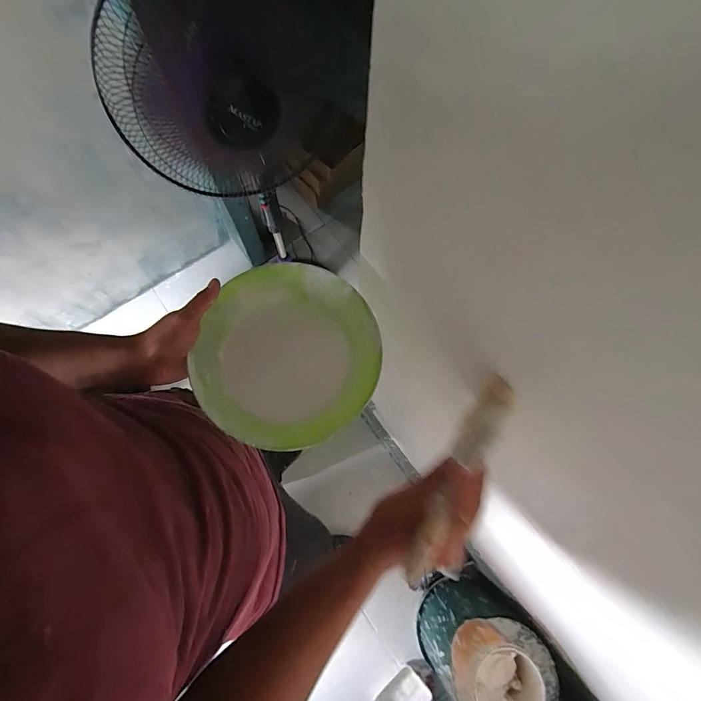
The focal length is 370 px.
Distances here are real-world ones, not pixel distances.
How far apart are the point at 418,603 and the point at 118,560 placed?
131.0 cm

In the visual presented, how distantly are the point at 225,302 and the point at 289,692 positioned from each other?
0.391 meters

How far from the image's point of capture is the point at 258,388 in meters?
0.441

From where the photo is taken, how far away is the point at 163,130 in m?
0.677

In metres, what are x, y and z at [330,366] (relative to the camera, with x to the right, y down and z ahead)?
(-0.024, 0.019, 0.444)

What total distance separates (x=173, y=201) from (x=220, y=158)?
673mm

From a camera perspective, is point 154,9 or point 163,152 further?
point 163,152

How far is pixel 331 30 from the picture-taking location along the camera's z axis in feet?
1.991

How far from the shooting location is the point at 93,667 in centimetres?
17.7

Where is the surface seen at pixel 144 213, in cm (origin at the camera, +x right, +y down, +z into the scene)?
(-72.2, -48.1, 130.4)

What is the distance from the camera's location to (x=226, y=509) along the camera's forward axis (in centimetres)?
33.4

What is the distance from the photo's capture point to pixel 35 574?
0.587ft

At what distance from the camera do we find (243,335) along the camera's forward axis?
1.485 feet

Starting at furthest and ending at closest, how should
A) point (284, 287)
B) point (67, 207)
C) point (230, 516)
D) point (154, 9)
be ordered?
point (67, 207) → point (154, 9) → point (284, 287) → point (230, 516)

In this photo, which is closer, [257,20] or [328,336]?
[328,336]

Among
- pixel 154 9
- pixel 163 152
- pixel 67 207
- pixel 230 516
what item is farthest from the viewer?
pixel 67 207

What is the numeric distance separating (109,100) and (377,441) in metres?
1.201

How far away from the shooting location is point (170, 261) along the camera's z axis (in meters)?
1.514

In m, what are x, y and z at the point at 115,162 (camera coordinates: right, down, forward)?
(-0.721, -0.576, 1.140)

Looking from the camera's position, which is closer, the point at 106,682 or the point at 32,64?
the point at 106,682

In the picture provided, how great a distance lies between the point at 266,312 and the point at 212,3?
465mm

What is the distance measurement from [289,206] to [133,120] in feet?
3.682

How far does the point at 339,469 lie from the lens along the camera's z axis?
1.412 metres
